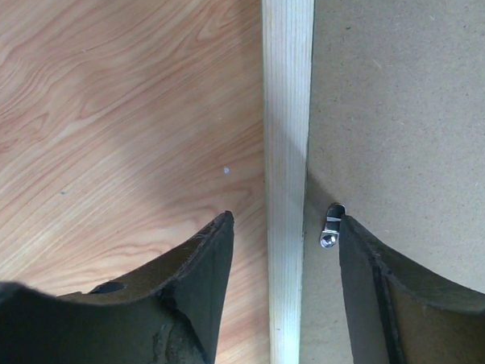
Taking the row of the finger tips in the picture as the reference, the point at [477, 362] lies below it.
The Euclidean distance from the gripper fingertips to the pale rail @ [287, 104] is 5.0 centimeters.
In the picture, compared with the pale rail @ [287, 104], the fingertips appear lower.
